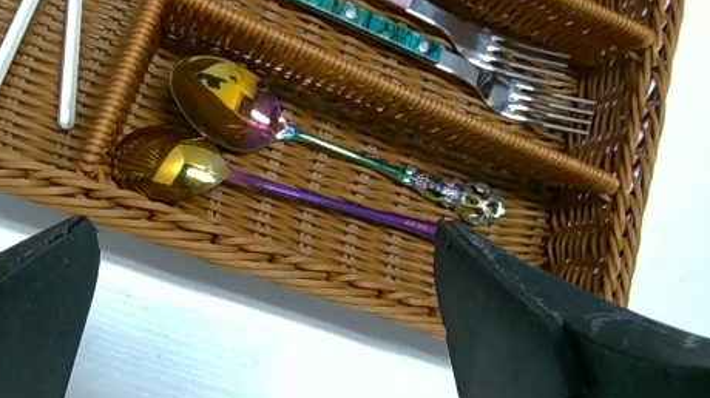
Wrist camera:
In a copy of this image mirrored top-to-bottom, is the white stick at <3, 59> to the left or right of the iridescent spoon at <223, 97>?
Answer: left
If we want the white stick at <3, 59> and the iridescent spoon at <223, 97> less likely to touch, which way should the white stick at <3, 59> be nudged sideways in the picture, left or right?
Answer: left
